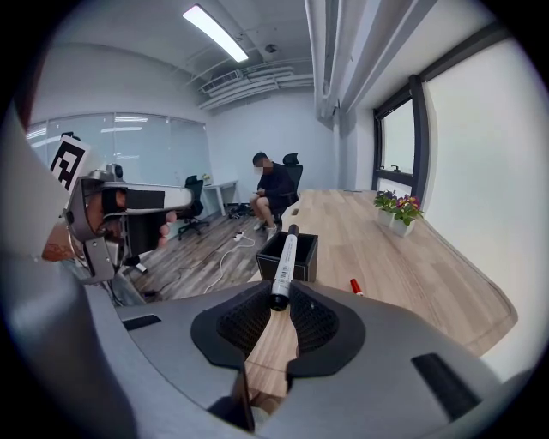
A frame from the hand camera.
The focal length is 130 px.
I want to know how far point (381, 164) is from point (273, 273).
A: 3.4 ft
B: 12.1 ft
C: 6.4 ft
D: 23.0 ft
C
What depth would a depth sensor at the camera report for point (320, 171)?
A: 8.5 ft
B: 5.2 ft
A
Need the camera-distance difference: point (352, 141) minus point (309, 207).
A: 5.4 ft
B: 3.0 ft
B
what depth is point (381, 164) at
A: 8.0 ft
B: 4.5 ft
B
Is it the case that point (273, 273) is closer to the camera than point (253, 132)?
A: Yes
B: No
A
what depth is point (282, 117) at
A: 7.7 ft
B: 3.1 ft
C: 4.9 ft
A
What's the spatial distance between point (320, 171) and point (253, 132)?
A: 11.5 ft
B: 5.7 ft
B
